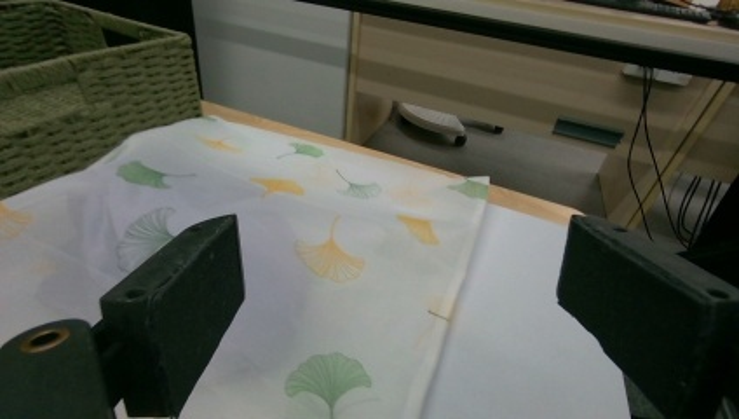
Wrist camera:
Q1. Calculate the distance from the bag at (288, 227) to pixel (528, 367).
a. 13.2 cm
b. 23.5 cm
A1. b

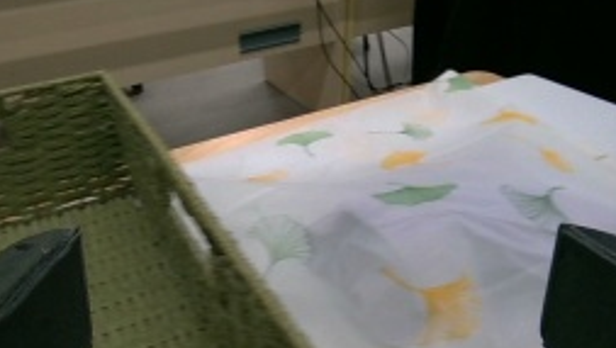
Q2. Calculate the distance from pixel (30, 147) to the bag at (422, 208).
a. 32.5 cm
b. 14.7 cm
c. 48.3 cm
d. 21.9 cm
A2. a

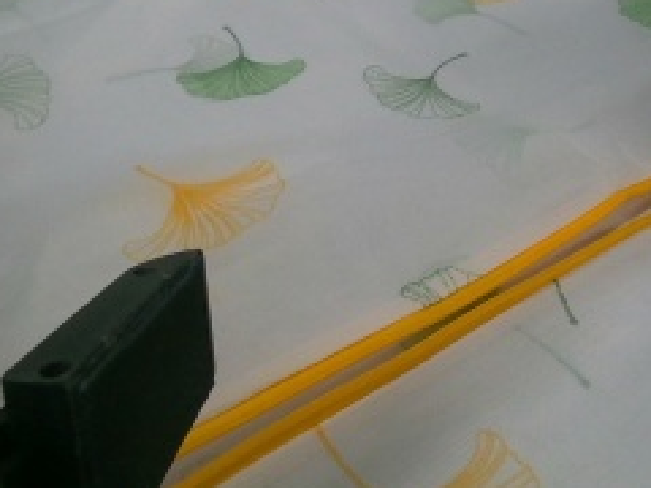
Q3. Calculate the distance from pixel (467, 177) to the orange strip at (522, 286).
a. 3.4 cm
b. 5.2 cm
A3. b

